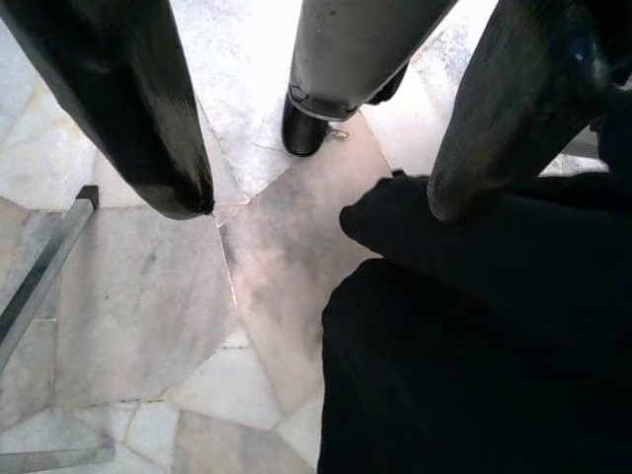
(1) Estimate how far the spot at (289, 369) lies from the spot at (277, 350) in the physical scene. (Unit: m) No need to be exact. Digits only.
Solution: 0.04
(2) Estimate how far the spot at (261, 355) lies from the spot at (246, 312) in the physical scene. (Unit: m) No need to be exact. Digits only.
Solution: 0.08
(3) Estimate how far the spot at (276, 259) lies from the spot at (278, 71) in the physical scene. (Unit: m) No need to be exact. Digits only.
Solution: 0.29
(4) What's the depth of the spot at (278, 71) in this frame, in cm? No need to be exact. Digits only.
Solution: 60
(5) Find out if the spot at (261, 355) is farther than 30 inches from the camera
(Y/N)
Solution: N
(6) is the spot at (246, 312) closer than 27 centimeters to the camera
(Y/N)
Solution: N
